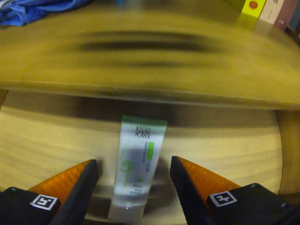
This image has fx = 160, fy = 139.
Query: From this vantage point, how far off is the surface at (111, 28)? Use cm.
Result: Approximately 11.1cm
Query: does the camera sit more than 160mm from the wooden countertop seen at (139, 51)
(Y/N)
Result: N
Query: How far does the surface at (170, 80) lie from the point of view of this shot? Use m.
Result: Approximately 0.087m
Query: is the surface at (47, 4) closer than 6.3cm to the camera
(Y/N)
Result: N
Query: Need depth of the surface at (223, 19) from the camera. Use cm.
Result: Approximately 14.4cm
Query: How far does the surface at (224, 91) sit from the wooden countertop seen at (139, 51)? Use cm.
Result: Approximately 6.2cm
